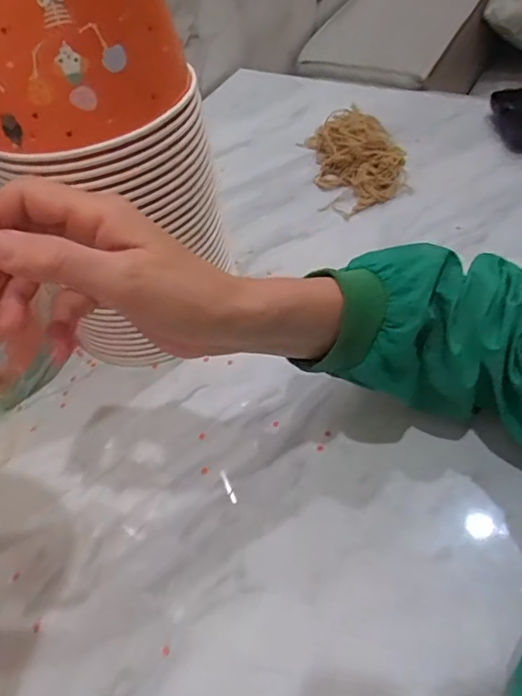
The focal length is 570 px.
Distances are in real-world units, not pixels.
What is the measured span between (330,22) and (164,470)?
1014 millimetres

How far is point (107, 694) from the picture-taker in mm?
362

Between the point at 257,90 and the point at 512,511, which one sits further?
the point at 257,90

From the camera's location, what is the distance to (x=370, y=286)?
364mm

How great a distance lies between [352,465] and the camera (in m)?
0.438

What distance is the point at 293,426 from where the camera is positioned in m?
0.469

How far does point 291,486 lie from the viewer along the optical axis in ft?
1.421

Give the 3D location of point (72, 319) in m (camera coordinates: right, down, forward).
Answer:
(-0.103, -0.016, 0.314)

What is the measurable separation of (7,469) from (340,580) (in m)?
0.276

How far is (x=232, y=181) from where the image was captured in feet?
2.289

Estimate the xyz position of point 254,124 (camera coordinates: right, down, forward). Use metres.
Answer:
(-0.008, -0.303, 0.761)

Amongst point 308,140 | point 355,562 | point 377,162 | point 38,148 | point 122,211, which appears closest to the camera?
point 122,211

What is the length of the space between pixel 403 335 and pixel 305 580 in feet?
0.581

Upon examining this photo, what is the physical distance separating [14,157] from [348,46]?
108.6 cm

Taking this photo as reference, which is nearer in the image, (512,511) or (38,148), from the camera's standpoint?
(38,148)

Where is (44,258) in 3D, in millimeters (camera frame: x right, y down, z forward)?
(-96, -40, 252)

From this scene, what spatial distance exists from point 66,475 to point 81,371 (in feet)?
0.340

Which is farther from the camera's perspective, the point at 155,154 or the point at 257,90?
the point at 257,90

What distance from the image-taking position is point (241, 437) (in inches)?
18.29

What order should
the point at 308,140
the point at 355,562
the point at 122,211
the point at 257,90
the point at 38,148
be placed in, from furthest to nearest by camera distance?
the point at 257,90
the point at 308,140
the point at 355,562
the point at 38,148
the point at 122,211

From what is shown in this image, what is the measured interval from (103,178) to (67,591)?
28.4 cm

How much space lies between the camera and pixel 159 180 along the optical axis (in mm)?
407

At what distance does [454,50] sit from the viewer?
114.3 cm
